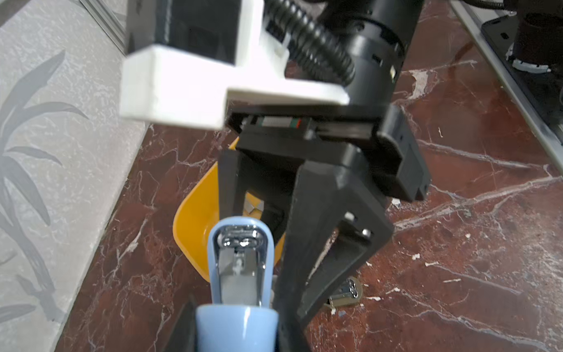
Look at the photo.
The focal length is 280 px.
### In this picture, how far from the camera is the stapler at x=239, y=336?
The camera is 77 millimeters from the stapler at x=239, y=336.

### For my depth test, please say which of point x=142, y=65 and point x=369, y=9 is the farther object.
Point x=369, y=9, by depth.

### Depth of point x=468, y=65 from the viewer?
It's about 453 millimeters away.

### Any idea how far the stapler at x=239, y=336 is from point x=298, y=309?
Around 68 millimeters.

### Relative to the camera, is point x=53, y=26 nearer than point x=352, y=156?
no

